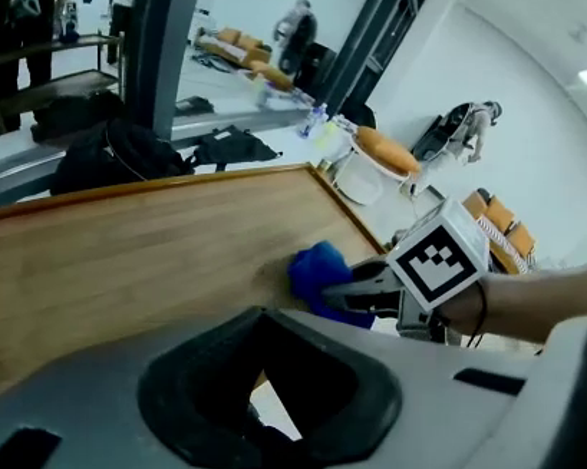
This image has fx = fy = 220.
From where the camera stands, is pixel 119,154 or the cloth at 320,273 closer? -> That would be the cloth at 320,273.
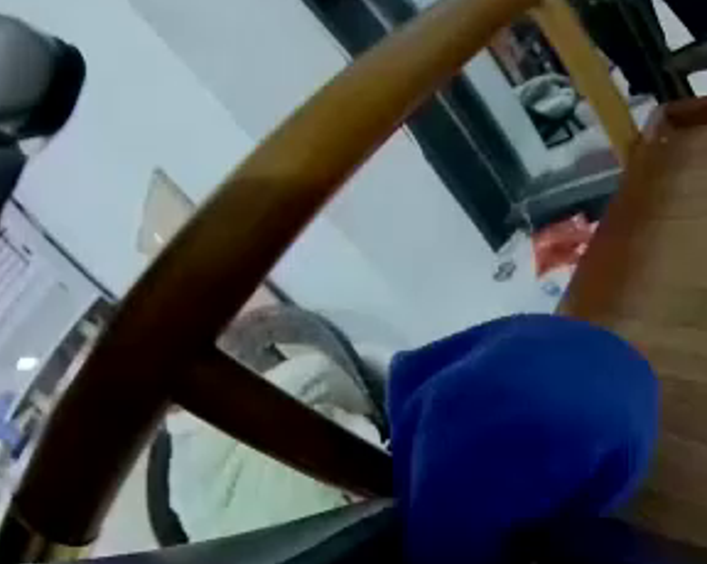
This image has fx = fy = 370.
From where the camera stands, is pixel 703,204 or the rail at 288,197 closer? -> That would be the rail at 288,197.
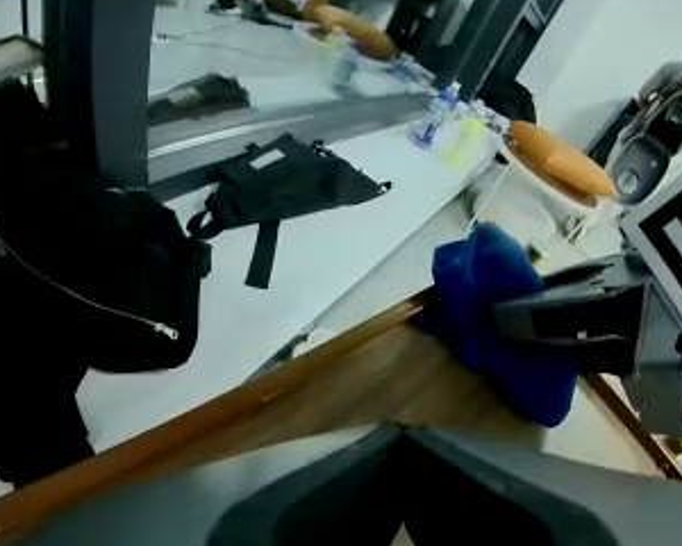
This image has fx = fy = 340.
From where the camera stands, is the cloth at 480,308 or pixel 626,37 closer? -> That would be the cloth at 480,308.
